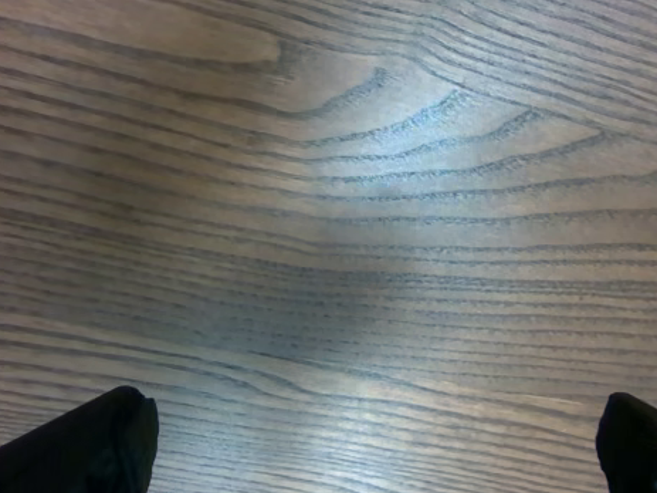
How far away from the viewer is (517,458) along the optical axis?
0.21 metres

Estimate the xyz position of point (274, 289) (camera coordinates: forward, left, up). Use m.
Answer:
(0.187, 0.021, -0.017)

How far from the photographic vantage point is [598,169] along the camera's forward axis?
18.0 centimetres

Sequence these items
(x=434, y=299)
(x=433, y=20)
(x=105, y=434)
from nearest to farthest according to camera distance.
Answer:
(x=105, y=434) < (x=433, y=20) < (x=434, y=299)

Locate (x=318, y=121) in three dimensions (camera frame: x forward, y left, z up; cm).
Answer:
(17.3, 0.3, 4.6)

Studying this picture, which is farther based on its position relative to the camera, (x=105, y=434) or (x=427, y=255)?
(x=427, y=255)

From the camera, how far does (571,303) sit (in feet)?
0.63

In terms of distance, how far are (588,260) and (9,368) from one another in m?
0.24

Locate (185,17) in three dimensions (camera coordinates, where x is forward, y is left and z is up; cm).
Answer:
(16.4, 4.9, 7.9)

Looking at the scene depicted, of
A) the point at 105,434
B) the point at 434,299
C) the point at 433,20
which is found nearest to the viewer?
the point at 105,434

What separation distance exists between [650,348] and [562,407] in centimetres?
4.9

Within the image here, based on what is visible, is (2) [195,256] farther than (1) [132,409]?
Yes

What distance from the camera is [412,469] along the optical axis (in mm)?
209

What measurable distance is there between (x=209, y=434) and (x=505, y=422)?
0.434 ft

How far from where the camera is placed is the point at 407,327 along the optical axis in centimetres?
19.3

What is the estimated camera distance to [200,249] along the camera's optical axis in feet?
0.60

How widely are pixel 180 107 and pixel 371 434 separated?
0.15 m

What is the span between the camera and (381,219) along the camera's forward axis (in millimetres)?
182

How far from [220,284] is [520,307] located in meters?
0.12

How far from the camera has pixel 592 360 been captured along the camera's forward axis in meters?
0.20

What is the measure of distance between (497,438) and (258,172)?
0.523 ft

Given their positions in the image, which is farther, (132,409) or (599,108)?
(599,108)

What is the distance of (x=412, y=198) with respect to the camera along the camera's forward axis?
180 millimetres
